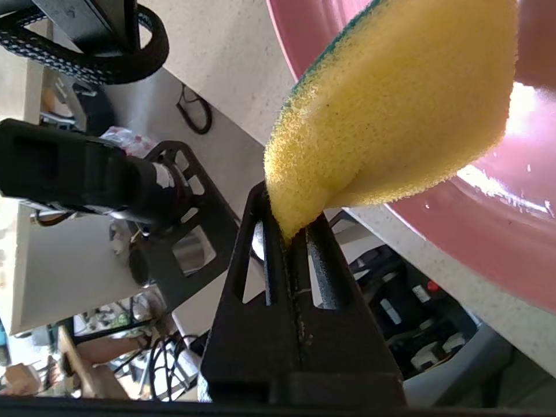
Q: Can you estimate how far the spot at pixel column 35, row 292 is from the spot at pixel column 138, row 322?
A: 0.80 m
B: 0.40 m
C: 0.10 m
D: 0.20 m
A: A
Q: So how much further back is the spot at pixel column 0, row 291 than the spot at pixel column 128, row 168, then?
A: 0.88 m
B: 1.91 m
A: A
Q: Distance from camera to the spot at pixel column 138, row 322 minus distance to the spot at pixel column 35, row 292: what is it?
A: 0.70 m
B: 1.35 m
A: A
Q: Is it the case that the spot at pixel column 244, row 30 is closer to the camera than the spot at pixel column 141, row 345?
A: Yes
B: No
A: A
